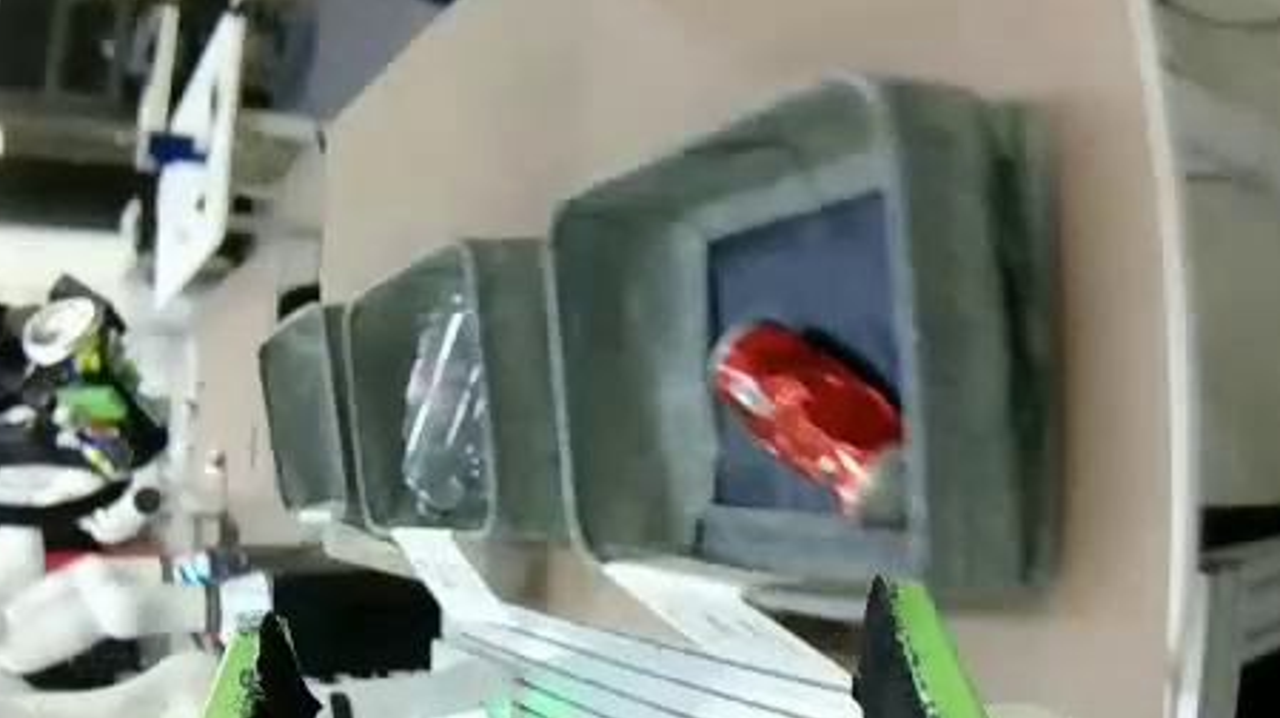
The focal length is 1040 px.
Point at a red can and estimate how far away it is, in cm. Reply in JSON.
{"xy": [802, 403], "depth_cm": 50.2}
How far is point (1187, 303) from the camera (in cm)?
36.5
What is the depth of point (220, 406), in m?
2.568
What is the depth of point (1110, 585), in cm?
38.3
